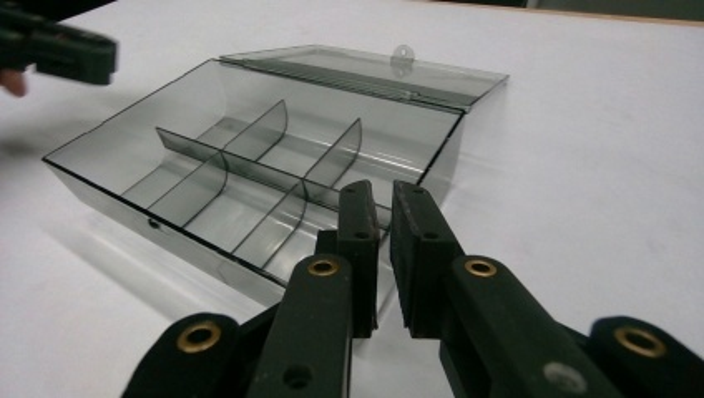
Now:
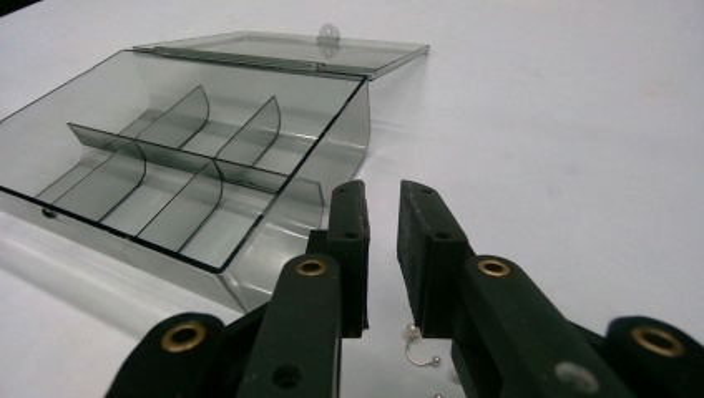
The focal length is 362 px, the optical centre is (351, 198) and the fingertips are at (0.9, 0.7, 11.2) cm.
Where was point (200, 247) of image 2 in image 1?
[281, 266]
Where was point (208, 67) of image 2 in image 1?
[295, 83]
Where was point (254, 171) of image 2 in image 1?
[333, 193]
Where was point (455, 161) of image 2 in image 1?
[543, 203]
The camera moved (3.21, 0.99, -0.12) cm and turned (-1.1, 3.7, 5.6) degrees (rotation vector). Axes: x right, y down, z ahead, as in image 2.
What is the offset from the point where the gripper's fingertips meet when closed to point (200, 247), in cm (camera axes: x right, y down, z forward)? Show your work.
Same point in image 1: (281, 266)
Lens distortion: small
Without the rotation = (281, 266) rotated by (1.1, -3.7, -5.6) degrees = (264, 267)
Shift in x = 264 - 200 = 64 px
Pixels from centre = 264 - 351 = -87 px
Depth = (focal length * move right - pixels from centre * move ahead) / shift = (362 * 3.21 - (-87) * (-0.12)) / 64 = (1162.02 - 10.44) / 64 = 1151.58 / 64 = 18.0 cm
Right of the camera = (x - centre x) * depth / focal length = (200 - 351) * 18.0 / 362 = -7.5 cm
Down from the camera = (y - centre y) * depth / focal length = (247 - 198) * 18.0 / 362 = 2.4 cm
From the fingertips = (right, down, depth) - fingertips = (-7.5, 2.4, 18.0) - (0.9, 0.7, 11.2) = (-8.4, 1.7, 6.8) cm
Between the fingers? no
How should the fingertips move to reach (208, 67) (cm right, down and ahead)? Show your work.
Same point in image 1: (295, 83)
Lens distortion: small
Without the rotation = (295, 83) rotated by (1.1, -3.7, -5.6) degrees = (259, 81)
Shift in x = 259 - 208 = 51 px
Pixels from centre = 259 - 351 = -92 px
Depth = (focal length * move right - pixels from centre * move ahead) / shift = (362 * 3.21 - (-92) * (-0.12)) / 51 = (1162.02 - 11.04) / 51 = 1150.98 / 51 = 22.6 cm
Right of the camera = (x - centre x) * depth / focal length = (208 - 351) * 22.6 / 362 = -8.9 cm
Down from the camera = (y - centre y) * depth / focal length = (67 - 198) * 22.6 / 362 = -8.2 cm
From the fingertips = (right, down, depth) - fingertips = (-8.9, -8.2, 22.6) - (0.9, 0.7, 11.2) = (-9.8, -8.9, 11.4) cm
Between the fingers? no
